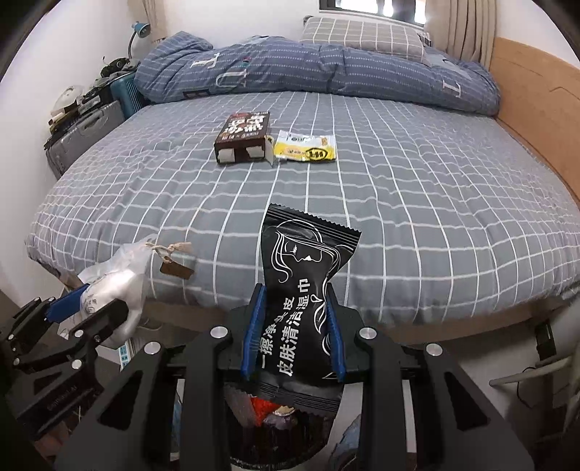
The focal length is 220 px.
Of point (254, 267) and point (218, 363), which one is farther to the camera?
point (254, 267)

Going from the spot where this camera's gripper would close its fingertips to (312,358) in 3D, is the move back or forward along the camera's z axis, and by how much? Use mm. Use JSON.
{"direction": "back", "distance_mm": 40}

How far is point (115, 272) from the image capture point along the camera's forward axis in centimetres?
13.1

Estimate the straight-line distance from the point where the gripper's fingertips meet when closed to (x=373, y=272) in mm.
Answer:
130

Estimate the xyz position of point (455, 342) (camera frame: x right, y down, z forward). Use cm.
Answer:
(57.4, 38.2, 58.2)

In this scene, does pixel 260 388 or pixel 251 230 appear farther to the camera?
pixel 251 230

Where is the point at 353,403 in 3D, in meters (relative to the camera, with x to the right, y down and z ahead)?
(0.173, 0.494, 0.508)

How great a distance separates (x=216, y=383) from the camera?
0.171ft

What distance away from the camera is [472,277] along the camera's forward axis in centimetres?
21.8

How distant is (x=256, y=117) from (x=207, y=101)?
56.6cm

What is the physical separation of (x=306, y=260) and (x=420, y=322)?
21.2cm

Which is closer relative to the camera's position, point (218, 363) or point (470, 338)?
point (218, 363)

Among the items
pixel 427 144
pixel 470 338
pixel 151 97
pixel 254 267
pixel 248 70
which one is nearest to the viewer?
pixel 254 267

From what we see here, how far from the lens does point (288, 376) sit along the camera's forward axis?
88 mm

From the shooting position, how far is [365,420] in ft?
0.140

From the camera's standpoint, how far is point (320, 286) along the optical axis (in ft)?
0.366

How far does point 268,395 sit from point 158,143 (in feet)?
1.986

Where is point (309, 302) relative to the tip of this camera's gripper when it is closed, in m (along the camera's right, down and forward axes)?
(0.006, -0.004, -0.024)

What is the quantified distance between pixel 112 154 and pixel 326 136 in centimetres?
62.4

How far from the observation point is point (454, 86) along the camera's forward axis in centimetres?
64.2

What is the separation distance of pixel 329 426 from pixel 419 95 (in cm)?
113.7

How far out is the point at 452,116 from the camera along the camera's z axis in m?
0.710

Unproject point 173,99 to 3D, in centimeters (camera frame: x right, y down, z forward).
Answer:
(-61.5, -69.1, 84.7)

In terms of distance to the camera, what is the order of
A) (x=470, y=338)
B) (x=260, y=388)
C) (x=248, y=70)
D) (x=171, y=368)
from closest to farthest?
(x=171, y=368) < (x=260, y=388) < (x=470, y=338) < (x=248, y=70)

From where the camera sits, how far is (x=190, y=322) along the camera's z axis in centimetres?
37.9

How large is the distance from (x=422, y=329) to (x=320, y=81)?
88.3cm

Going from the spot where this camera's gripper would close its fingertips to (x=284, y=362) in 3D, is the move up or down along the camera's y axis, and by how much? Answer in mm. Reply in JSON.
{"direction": "down", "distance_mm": 21}
